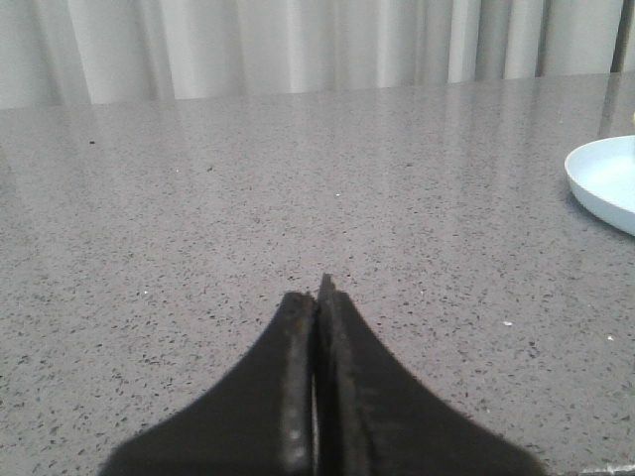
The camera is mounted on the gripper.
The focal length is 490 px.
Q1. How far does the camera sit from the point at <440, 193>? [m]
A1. It's roughly 0.370 m from the lens.

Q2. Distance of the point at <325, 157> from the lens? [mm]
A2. I'd estimate 463 mm.

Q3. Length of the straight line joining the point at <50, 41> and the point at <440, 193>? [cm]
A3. About 65.4 cm.

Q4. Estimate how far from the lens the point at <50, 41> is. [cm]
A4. Roughly 72.8 cm.

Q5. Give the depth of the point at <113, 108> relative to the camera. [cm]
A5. I'd estimate 69.9 cm.

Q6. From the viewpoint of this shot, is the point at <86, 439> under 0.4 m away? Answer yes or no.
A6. yes

